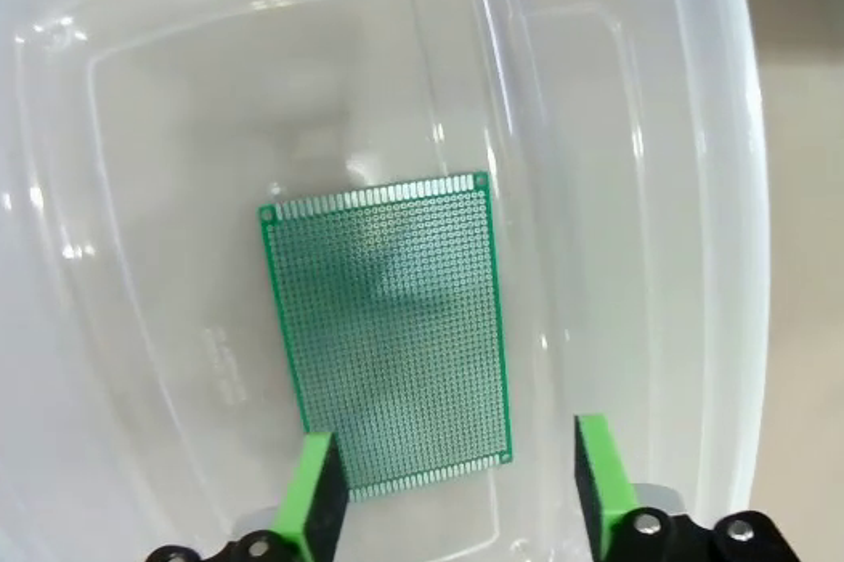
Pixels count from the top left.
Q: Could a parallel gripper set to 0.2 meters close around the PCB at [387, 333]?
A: Yes
